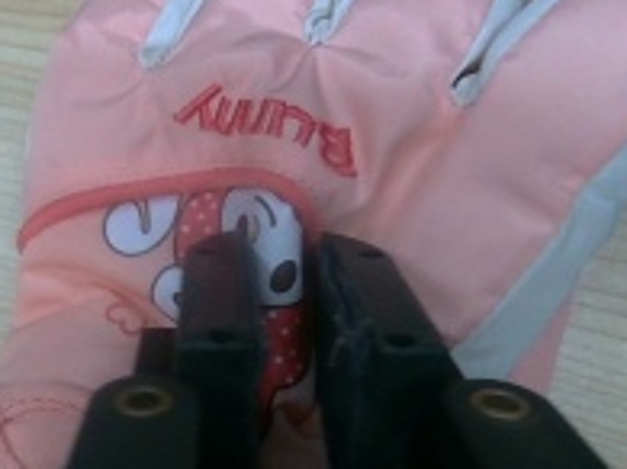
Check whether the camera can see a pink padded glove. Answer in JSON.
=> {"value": true}
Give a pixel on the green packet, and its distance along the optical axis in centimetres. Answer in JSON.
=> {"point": null, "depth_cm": null}
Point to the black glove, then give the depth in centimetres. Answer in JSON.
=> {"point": null, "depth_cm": null}
